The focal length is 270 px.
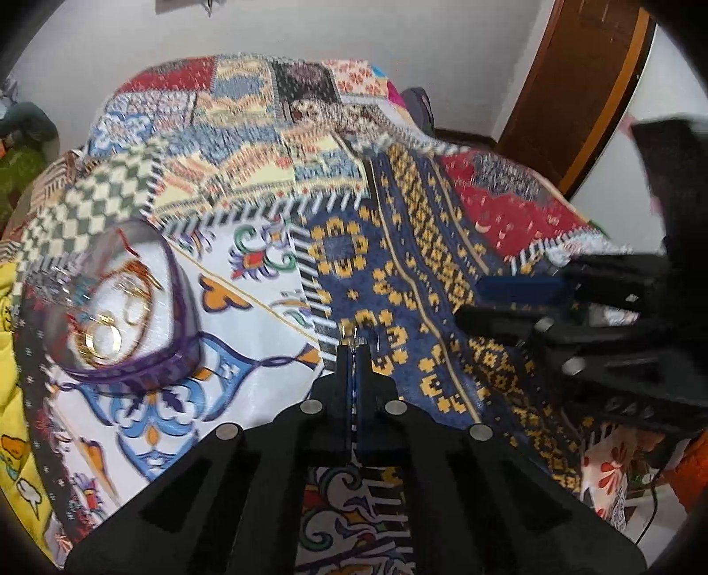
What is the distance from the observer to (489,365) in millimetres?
155

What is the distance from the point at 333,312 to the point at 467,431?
0.10 meters

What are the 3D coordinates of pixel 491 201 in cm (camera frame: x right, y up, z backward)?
(13.1, 8.0, -22.9)

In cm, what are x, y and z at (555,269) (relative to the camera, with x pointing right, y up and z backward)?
(15.0, 1.2, -16.3)

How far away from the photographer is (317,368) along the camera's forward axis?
133 millimetres

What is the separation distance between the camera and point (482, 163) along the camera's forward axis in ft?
0.85

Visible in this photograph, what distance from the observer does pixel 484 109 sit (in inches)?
60.68

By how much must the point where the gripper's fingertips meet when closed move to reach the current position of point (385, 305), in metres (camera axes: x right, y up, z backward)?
(0.019, 0.022, -0.034)

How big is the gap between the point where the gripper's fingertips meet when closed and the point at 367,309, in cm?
3.7

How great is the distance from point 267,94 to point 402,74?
3.982ft

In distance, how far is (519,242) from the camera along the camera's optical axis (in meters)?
0.19

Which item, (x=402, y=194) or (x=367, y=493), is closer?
(x=367, y=493)

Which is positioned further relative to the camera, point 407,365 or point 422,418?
point 407,365

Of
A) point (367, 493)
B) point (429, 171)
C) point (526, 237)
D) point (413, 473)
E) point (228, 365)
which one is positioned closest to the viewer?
point (413, 473)

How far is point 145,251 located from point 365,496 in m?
0.17

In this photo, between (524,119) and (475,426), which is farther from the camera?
(524,119)

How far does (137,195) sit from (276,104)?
1.311ft

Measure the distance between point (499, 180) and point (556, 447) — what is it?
0.25 metres

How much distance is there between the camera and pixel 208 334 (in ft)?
0.43

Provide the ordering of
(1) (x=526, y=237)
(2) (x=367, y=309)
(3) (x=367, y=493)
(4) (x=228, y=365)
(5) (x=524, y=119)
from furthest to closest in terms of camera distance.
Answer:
(5) (x=524, y=119)
(1) (x=526, y=237)
(2) (x=367, y=309)
(4) (x=228, y=365)
(3) (x=367, y=493)

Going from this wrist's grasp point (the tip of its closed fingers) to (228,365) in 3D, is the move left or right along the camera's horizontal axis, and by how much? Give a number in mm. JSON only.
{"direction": "left", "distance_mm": 64}

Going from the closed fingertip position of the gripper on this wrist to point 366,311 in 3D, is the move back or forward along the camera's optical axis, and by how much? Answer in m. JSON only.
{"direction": "forward", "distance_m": 0.029}

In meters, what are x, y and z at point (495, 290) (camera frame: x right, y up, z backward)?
(0.081, -0.003, -0.143)

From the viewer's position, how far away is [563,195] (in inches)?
34.00

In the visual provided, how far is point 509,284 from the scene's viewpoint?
0.441 feet

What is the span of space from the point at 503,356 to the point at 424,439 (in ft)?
0.40

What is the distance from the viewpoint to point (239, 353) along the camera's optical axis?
129 mm
